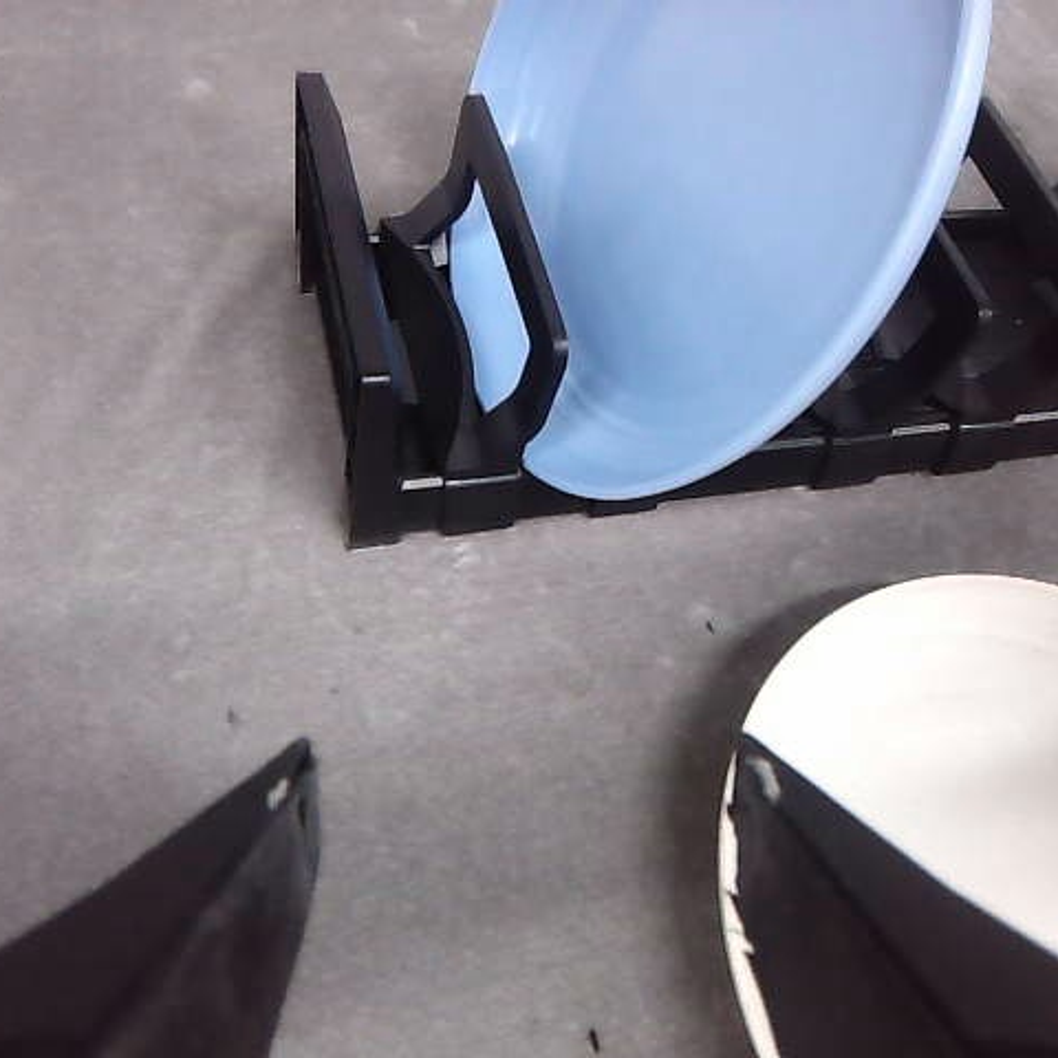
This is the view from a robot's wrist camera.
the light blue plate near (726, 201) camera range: 0.27 meters
